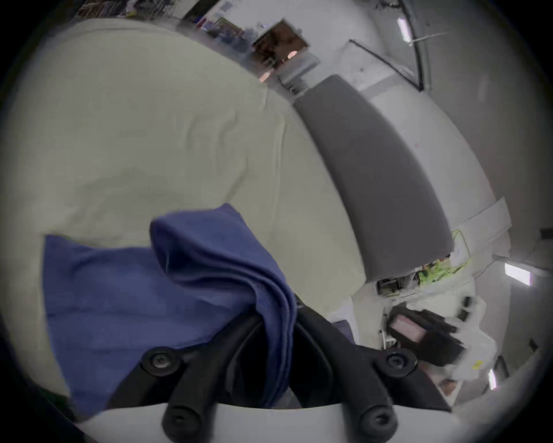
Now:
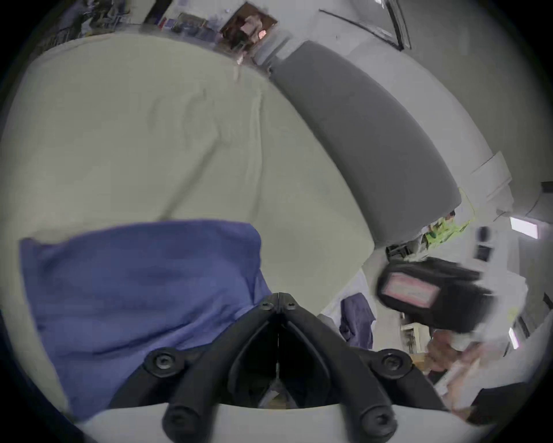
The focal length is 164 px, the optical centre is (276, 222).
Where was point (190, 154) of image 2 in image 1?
[218, 180]
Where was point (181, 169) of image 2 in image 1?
[209, 194]
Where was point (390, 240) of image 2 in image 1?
[382, 276]
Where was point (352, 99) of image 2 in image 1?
[368, 139]
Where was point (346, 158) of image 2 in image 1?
[352, 196]
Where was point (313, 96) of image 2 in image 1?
[332, 130]
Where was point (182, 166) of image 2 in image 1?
[210, 192]
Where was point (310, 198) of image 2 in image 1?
[314, 233]
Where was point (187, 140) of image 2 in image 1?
[216, 165]
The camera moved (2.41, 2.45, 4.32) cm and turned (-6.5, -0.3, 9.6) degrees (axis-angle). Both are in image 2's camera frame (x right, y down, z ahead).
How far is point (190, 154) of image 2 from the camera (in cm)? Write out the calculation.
Same point in image 1: (218, 180)
Lens distortion: too large to triangulate
Depth: about 24.2 cm
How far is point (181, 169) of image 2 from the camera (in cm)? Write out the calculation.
Same point in image 1: (209, 194)
Lens distortion: too large to triangulate
Depth: about 21.9 cm
